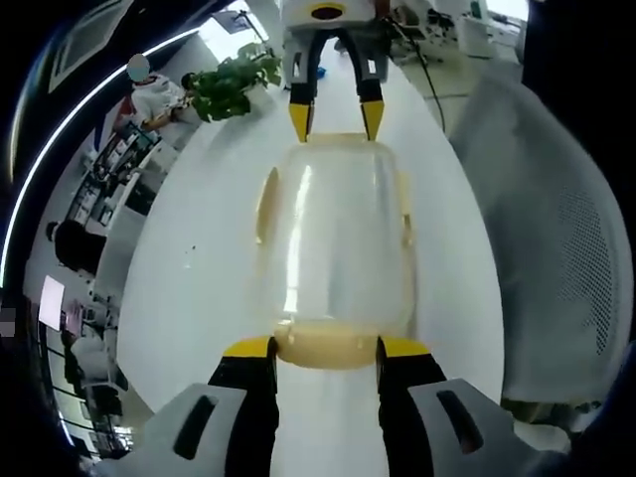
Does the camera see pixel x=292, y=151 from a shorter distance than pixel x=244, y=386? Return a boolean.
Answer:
false
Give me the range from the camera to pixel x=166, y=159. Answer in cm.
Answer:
220.9 cm
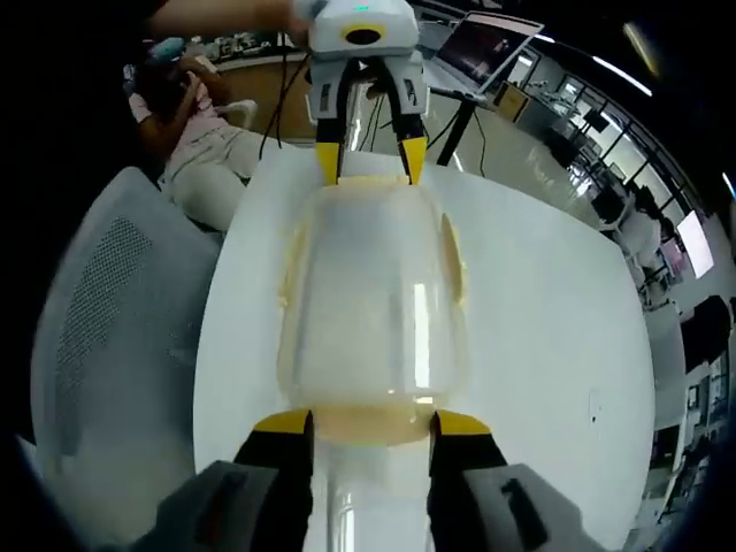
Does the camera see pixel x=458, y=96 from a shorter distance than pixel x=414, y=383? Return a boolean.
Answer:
false
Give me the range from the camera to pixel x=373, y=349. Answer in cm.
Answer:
13.7 cm
